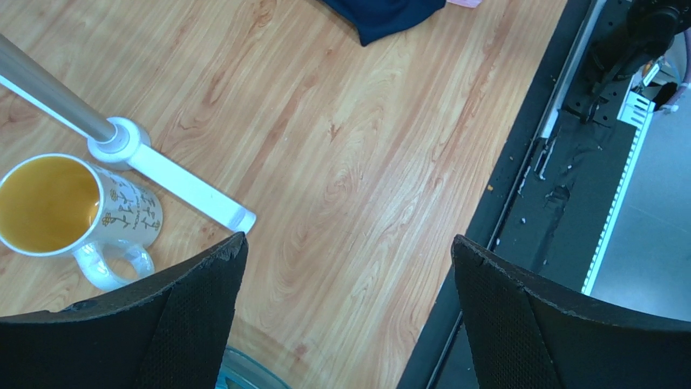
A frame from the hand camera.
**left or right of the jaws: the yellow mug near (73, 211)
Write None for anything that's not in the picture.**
left

